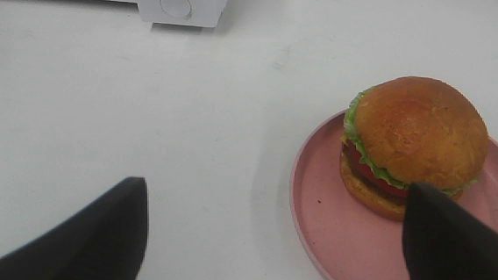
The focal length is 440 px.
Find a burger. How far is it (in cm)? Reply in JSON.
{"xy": [414, 143], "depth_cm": 32.0}
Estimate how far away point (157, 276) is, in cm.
34.3
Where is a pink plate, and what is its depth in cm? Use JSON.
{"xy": [351, 254], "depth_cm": 35.0}
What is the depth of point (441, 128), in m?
0.317
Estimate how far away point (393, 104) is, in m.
0.338
